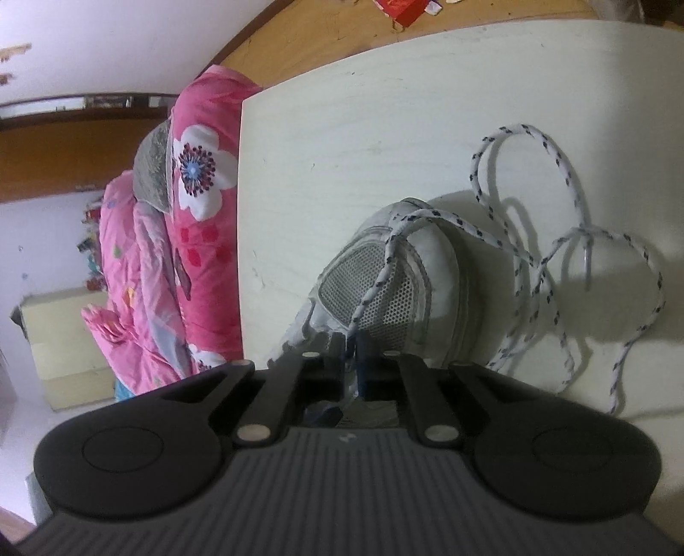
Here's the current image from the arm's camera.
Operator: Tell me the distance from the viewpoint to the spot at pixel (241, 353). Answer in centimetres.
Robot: About 86 centimetres from the camera.
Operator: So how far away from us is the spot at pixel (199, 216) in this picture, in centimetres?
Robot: Roughly 75 centimetres from the viewpoint.
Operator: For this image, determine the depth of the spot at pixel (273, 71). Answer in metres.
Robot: Roughly 1.24 metres.
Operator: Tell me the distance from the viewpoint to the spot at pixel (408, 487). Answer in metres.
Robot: The spot at pixel (408, 487) sits about 0.04 metres away.
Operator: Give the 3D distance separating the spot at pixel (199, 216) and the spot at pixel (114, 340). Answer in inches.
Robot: 31 inches
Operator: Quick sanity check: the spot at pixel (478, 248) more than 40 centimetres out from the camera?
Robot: no
